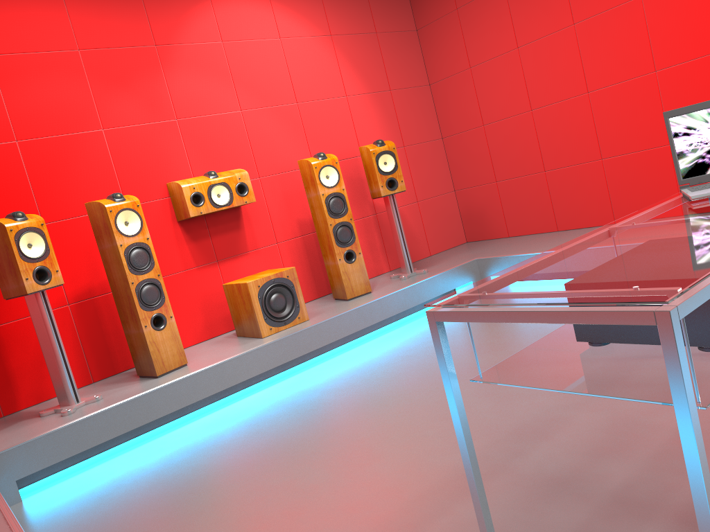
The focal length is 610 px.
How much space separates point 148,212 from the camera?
4016mm

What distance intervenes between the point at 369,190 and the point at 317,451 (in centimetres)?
264

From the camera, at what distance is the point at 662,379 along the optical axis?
1.18 m

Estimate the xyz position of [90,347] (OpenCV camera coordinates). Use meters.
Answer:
(-1.61, 0.50, 3.75)

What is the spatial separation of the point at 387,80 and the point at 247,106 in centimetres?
143

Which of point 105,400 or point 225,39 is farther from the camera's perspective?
point 225,39

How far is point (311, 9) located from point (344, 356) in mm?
2832

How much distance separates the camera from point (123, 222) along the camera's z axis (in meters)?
3.39

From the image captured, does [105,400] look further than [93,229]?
No

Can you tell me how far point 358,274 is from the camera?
435 cm

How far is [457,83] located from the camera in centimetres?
541

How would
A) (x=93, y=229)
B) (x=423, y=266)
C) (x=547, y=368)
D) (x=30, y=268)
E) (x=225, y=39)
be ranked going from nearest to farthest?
(x=547, y=368) < (x=30, y=268) < (x=93, y=229) < (x=225, y=39) < (x=423, y=266)

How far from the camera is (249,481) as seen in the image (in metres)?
2.38

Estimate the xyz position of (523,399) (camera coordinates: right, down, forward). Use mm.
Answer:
(679, 539, 2484)

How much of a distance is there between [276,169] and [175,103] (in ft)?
2.82

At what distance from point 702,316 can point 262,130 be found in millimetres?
3772

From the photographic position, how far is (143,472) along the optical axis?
2.76m

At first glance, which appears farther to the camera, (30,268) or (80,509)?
(30,268)

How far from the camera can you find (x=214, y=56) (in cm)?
437

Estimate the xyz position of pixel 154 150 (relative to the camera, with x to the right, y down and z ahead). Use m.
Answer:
(-1.32, -0.76, 4.07)

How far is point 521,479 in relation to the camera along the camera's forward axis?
1884 millimetres

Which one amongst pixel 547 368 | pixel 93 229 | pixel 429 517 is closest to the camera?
pixel 547 368

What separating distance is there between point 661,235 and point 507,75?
385 cm
